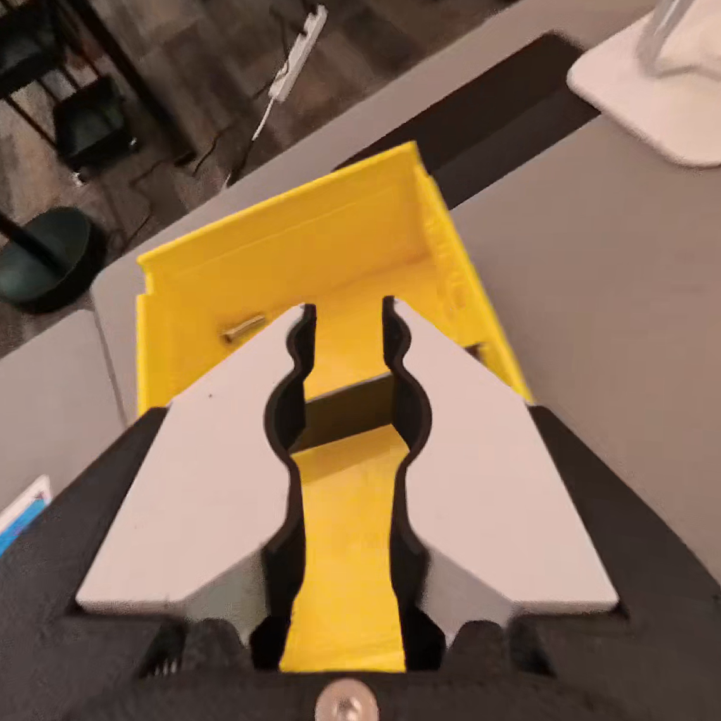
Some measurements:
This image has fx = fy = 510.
Input: How far does the camera sit from the point at (x=694, y=680) in metres?
Output: About 0.056 m from the camera.
Input: nearer the camera? the point at (x=576, y=252) or the point at (x=275, y=426)
Output: It's the point at (x=275, y=426).
Input: How far off is the point at (x=126, y=148) from whoever took this picture in metres?
Output: About 1.828 m.
Input: Camera-to-point at (x=687, y=124) range in metres?
Output: 0.399 m, roughly.
Input: how far between the point at (x=576, y=252) and the point at (x=694, y=680)
[metres]
Output: I'd say 0.369 m.
Input: How much distance lies between the point at (x=126, y=148) and the point at (x=687, y=124), point to point in metres?
Output: Around 1.899 m.
Input: What depth does the camera see the point at (x=376, y=288) at in metres?
Output: About 0.420 m.
